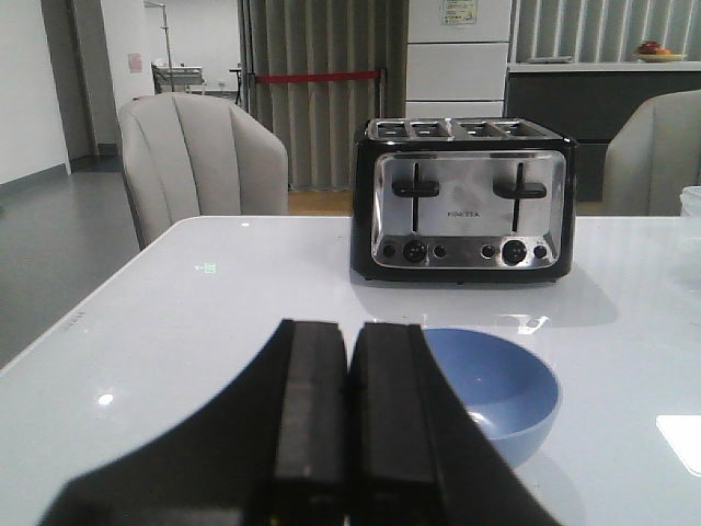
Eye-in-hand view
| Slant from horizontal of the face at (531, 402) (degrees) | 62 |
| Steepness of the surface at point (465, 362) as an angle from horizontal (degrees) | 61 |
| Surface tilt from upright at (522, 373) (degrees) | 18 |
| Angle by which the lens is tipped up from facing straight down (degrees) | 69 |
